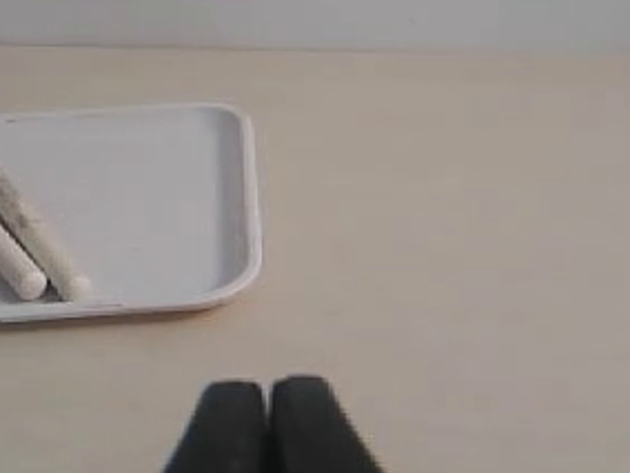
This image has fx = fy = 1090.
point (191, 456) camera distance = 98 mm
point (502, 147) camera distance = 604 mm
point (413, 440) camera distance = 413 mm
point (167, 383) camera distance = 439 mm
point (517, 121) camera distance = 633 mm
